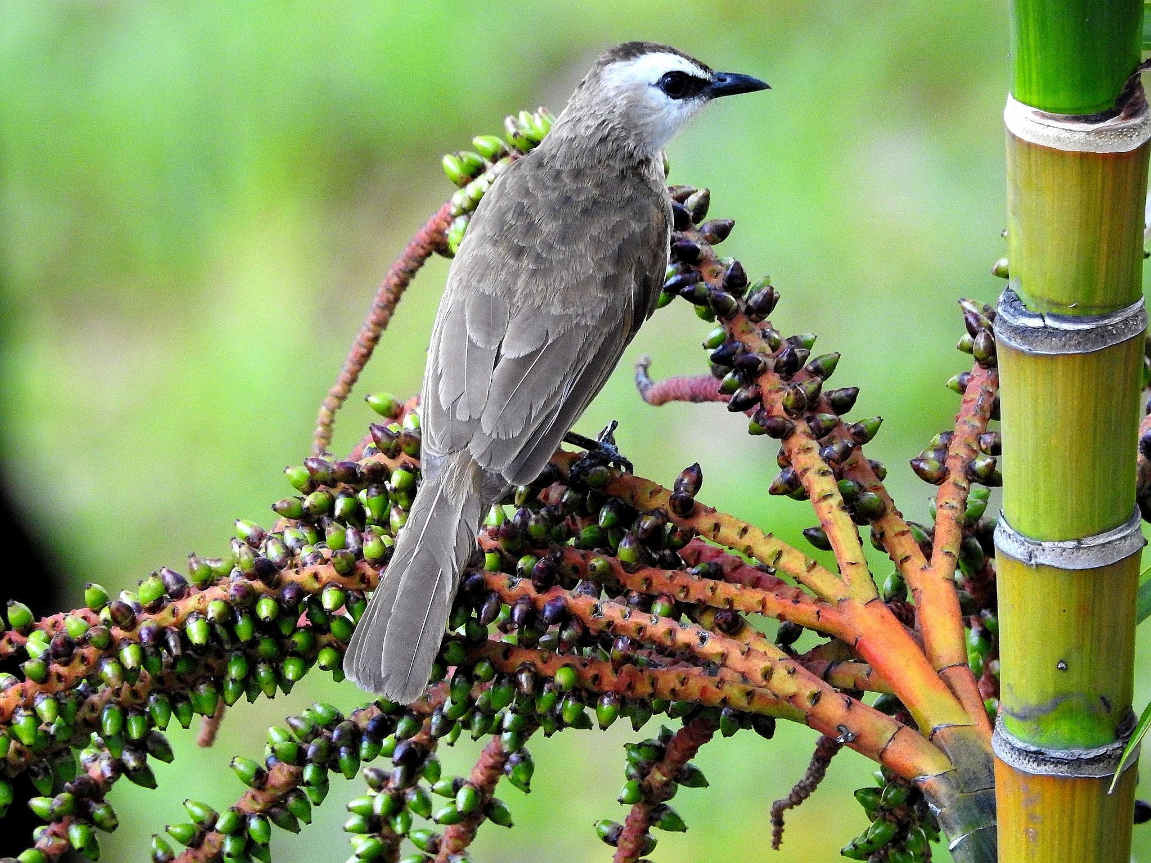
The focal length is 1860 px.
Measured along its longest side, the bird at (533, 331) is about 19.0 centimetres.
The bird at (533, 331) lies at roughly 48.8 centimetres from the camera.
